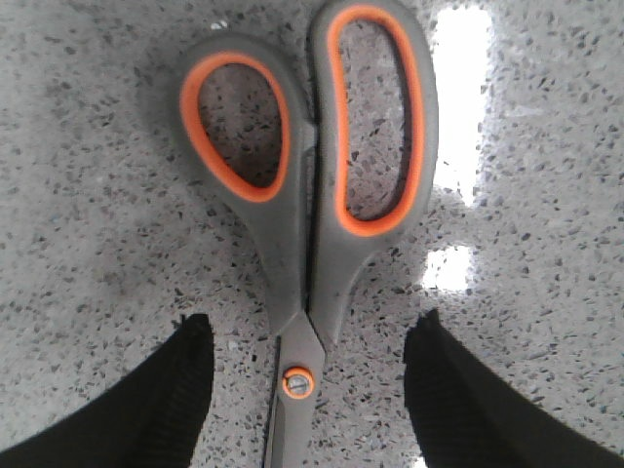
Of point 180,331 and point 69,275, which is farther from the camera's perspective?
point 69,275

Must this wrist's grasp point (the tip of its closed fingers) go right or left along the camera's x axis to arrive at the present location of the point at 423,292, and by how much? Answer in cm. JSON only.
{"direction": "right", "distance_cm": 3.7}

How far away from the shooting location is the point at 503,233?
15.1 cm

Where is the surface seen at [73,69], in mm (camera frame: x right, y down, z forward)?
(-73, -44, 149)

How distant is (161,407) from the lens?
0.076m

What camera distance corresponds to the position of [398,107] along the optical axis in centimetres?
14.3

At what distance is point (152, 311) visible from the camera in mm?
166

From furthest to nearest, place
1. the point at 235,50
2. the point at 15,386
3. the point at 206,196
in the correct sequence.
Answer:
the point at 15,386 > the point at 206,196 > the point at 235,50

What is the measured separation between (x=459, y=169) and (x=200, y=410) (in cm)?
9.9

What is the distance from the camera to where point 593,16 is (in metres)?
0.134

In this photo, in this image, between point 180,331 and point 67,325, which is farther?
point 67,325

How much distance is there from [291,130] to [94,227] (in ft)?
0.248

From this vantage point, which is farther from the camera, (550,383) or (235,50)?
(550,383)

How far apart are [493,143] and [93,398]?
6.41 inches

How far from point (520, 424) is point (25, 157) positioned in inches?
6.17

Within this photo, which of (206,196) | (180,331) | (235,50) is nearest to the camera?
(180,331)

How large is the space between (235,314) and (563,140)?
11.7 centimetres

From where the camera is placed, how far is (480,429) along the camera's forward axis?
0.074m

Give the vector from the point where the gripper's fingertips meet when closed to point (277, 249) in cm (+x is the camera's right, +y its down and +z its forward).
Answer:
(-1.0, -2.2, 3.0)

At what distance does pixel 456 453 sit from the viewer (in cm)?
8.4

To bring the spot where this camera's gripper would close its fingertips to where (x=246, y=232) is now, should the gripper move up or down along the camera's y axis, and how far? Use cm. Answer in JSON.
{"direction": "up", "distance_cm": 2.7}

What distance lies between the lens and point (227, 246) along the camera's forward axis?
159 millimetres

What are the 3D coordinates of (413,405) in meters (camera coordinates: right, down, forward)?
(0.023, 0.043, 0.109)

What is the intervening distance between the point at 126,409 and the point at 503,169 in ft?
0.394

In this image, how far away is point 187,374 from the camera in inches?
3.53

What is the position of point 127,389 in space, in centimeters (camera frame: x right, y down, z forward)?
(-3.0, 2.9, 7.9)

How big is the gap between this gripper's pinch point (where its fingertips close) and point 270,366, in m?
0.058
